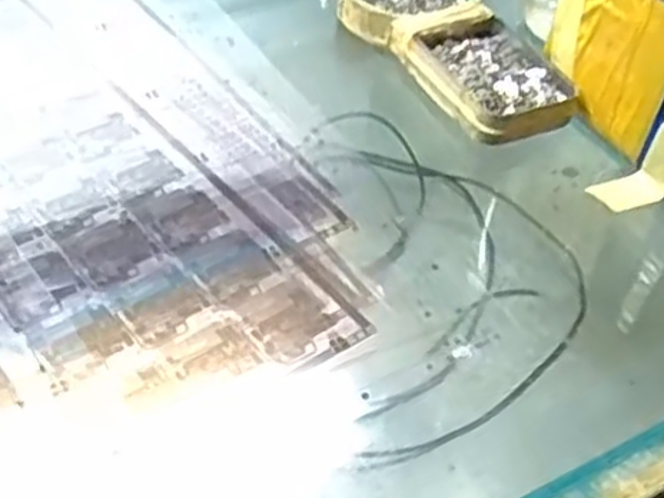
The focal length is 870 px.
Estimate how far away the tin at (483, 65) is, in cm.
46.7
